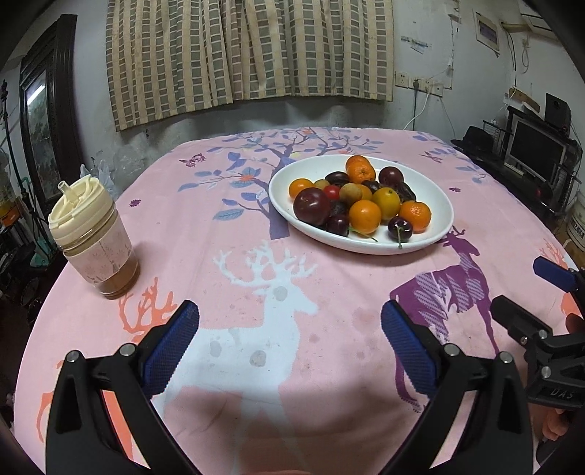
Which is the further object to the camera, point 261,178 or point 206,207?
point 261,178

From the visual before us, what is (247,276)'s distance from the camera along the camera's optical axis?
0.715 feet

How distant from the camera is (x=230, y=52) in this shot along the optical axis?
0.68 m

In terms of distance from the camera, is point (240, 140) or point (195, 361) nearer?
point (195, 361)

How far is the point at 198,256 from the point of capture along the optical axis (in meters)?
0.24

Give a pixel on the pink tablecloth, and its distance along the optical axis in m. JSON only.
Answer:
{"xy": [256, 263], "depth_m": 0.231}

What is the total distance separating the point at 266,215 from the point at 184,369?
0.21 m

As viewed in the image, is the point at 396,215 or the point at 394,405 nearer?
the point at 394,405

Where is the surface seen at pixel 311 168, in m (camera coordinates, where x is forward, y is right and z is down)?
(0.365, 0.038, -0.121)

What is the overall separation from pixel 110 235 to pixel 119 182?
3.393 ft

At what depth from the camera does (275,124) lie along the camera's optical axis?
102.7cm

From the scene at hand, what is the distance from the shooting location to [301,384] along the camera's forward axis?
0.14 meters

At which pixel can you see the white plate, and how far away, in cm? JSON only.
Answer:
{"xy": [435, 194], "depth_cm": 28.3}

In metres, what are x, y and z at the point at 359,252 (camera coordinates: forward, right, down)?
(0.230, 0.074, 0.013)

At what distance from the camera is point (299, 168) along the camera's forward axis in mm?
355

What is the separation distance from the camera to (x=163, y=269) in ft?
0.73

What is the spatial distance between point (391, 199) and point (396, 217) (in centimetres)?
2.2

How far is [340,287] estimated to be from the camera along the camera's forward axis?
203 mm

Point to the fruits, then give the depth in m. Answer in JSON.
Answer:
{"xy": [360, 205], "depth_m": 0.234}

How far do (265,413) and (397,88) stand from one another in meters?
1.35

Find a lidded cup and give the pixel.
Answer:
(91,238)
